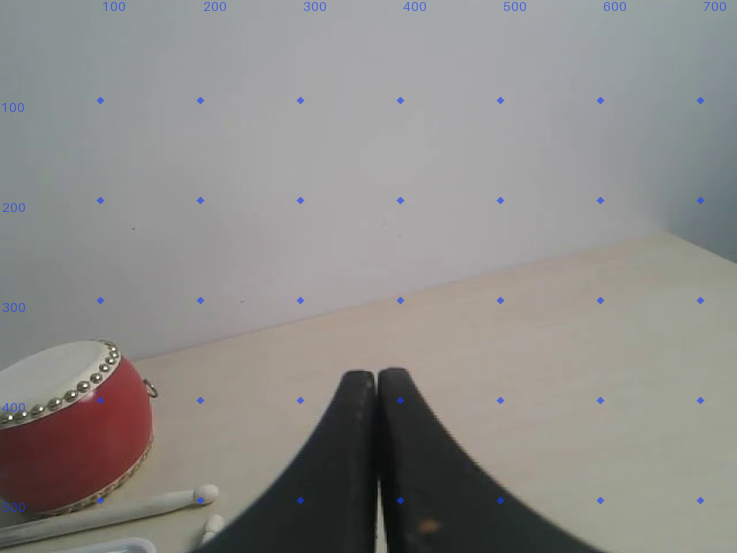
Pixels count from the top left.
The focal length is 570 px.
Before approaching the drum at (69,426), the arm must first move 229 mm to the left and 206 mm down.
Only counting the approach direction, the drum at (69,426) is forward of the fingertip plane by 272 mm.
